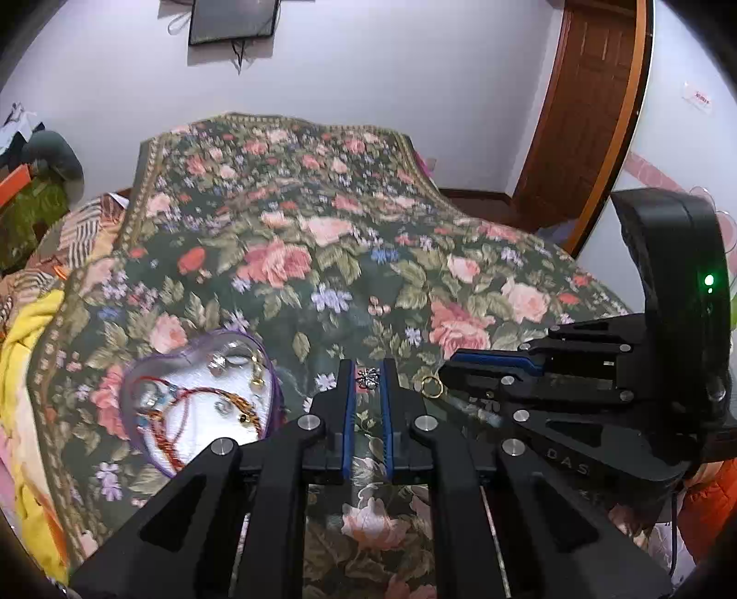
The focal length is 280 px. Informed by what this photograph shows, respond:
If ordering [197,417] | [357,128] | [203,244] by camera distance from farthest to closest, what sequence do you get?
[357,128] → [203,244] → [197,417]

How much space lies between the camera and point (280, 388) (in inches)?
6.48

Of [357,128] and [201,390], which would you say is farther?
[357,128]

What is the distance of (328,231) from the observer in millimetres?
267

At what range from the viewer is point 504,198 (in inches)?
83.73

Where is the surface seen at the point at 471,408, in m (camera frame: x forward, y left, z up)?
(0.175, -0.070, -0.076)

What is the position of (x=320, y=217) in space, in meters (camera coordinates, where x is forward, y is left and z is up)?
(0.290, 0.052, 0.085)

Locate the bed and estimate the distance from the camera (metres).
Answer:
(322, 258), 0.234 metres

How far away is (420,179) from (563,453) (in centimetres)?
75.8

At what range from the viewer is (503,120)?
5.213ft

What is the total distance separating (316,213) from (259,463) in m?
0.27

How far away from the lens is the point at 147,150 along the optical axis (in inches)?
16.11

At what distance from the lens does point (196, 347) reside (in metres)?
0.15

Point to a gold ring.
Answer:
[432,386]

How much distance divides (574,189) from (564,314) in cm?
189.4

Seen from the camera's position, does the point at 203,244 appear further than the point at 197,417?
Yes

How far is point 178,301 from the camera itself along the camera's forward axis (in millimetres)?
190

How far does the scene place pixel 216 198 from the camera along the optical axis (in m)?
0.45

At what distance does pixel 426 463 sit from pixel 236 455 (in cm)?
5.2

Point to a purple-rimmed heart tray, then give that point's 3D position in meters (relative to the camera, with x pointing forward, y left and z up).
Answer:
(264,357), at (0.155, 0.061, -0.035)
